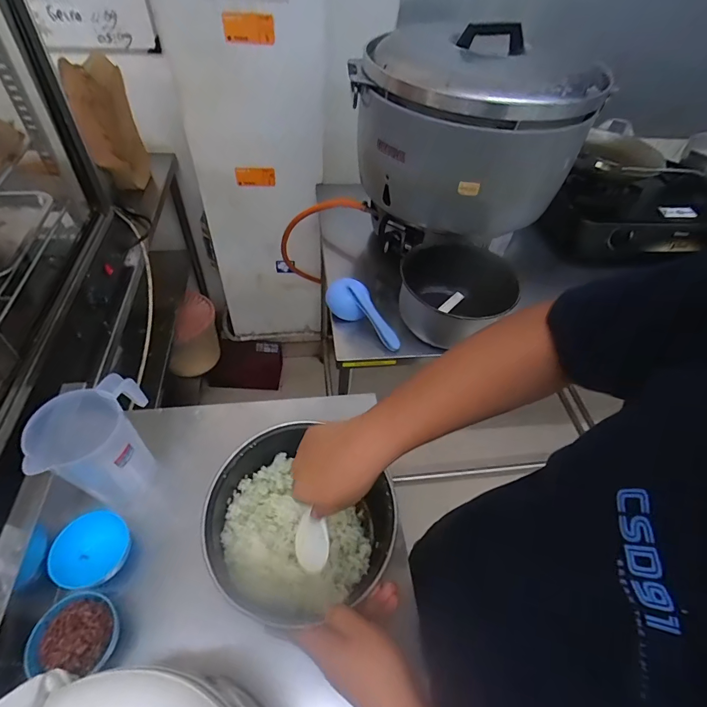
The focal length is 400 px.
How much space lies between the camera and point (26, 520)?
1.728 ft

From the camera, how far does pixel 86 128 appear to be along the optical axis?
986 mm

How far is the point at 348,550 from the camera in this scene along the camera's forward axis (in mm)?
551

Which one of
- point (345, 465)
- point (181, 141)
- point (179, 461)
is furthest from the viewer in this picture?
point (181, 141)

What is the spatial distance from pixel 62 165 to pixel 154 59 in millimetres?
589

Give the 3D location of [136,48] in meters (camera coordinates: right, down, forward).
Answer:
(-0.603, -0.847, 1.099)

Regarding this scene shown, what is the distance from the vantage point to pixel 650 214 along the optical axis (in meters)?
1.060

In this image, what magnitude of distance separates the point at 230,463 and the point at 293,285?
115.6 cm

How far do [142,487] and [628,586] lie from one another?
0.633m

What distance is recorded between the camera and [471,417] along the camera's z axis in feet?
1.299

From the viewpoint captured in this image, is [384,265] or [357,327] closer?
[357,327]

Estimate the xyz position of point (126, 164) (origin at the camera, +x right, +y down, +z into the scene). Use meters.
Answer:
(-0.625, -0.520, 1.092)

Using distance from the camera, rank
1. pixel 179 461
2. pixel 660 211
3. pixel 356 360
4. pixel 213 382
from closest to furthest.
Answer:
1. pixel 179 461
2. pixel 356 360
3. pixel 660 211
4. pixel 213 382

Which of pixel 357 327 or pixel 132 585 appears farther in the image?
pixel 357 327

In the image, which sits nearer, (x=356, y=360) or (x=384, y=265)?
(x=356, y=360)

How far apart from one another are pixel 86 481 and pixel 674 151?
79.47 inches

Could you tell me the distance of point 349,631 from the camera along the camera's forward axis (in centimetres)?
38.4

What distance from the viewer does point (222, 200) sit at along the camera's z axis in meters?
1.281

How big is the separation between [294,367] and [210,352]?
387 mm

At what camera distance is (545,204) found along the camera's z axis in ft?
2.921

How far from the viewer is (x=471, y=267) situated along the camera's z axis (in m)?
0.867

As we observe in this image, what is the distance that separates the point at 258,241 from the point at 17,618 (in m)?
1.172

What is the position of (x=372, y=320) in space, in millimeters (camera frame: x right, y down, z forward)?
(40, -70, 845)
